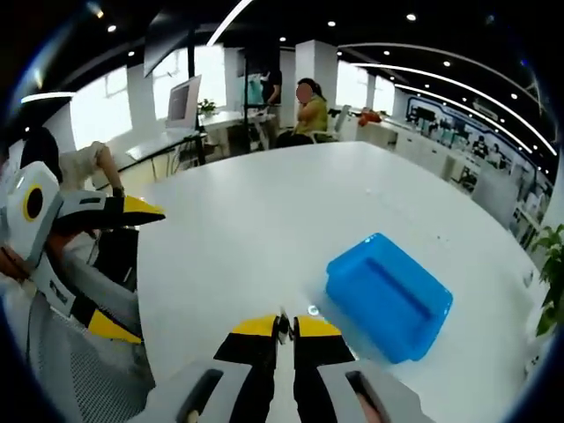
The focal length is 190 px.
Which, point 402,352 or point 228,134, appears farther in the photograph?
point 228,134

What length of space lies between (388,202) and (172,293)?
1.711 feet

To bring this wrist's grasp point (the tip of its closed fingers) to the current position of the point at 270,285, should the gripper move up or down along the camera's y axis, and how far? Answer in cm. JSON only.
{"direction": "down", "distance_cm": 2.5}

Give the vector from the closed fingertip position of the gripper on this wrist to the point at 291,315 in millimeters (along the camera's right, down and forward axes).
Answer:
(5, 54, 95)

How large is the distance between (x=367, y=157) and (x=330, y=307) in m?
0.724

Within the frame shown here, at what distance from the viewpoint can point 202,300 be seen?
0.228m

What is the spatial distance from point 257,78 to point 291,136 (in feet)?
2.561

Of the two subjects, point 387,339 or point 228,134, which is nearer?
point 387,339

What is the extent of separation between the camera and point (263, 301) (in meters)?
0.235

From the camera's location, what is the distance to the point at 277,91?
6.622ft

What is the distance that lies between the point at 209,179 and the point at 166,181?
0.177 m

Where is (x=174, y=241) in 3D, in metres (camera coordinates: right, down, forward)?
(-0.213, 0.033, 0.315)

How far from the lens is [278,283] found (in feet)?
0.849

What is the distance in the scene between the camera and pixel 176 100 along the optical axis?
603mm

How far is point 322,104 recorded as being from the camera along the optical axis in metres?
1.628

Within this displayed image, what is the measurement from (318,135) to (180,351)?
6.834 ft

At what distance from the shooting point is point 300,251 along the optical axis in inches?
12.16

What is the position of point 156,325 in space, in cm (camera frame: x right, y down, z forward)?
(-17.8, 14.0, 18.6)

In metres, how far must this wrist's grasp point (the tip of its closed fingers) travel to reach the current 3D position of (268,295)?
0.126

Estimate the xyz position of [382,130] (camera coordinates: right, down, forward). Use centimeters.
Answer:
(178.3, -170.4, 272.6)

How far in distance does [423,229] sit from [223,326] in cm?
45.5

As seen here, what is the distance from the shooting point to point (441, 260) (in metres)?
0.282

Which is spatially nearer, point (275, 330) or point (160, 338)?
point (275, 330)

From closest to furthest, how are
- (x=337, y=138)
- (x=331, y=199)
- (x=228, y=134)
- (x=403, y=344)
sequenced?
(x=403, y=344) → (x=331, y=199) → (x=337, y=138) → (x=228, y=134)

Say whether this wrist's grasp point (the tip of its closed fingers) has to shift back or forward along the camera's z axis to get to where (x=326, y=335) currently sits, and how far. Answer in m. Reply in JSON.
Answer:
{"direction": "back", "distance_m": 0.051}

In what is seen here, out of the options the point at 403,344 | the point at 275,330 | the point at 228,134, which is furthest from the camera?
the point at 228,134

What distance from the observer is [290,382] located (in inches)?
5.96
